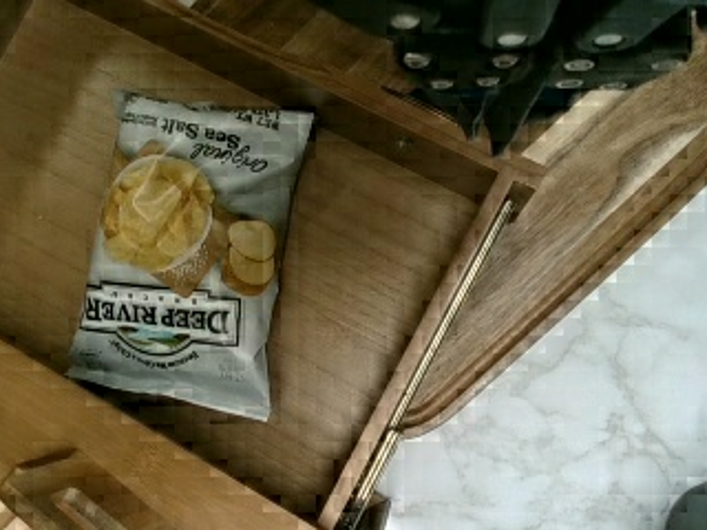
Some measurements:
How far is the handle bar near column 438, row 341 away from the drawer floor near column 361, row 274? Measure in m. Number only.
0.080

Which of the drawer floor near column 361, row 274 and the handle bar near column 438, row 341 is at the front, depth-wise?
handle bar

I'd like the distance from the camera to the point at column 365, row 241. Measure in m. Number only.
0.410

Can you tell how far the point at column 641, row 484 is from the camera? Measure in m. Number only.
0.410

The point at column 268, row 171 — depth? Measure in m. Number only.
0.386

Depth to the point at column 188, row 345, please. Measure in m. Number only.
0.374

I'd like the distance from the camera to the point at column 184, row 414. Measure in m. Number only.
0.406

